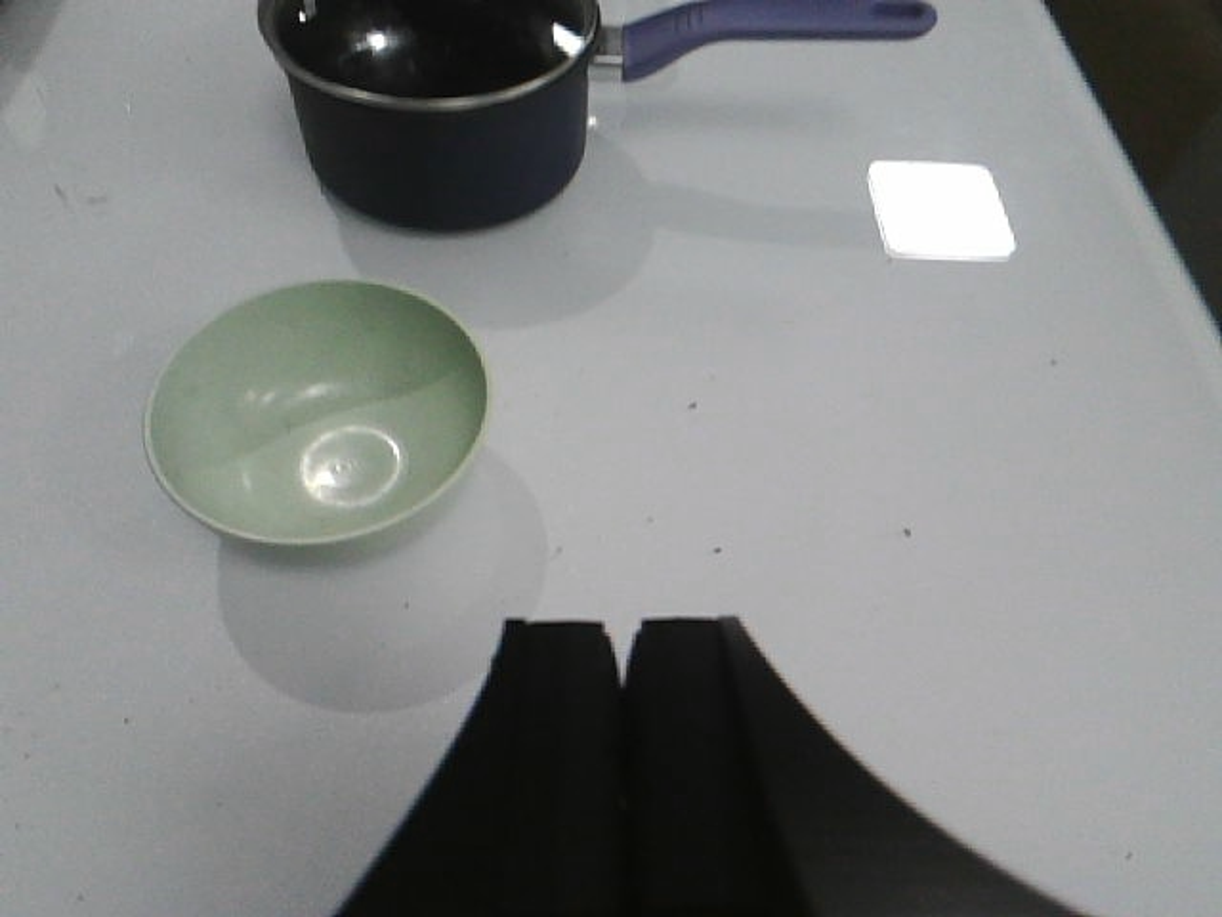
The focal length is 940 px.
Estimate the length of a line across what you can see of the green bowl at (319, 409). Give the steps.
Real span ≈ 13.6 cm
Edge pixels: (144, 435), (485, 392)
Apparent span = √((485 − 144)² + (435 − 392)²) = 344 px
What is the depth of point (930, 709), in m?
0.383
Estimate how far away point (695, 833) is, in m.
0.081
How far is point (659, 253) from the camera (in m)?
0.526
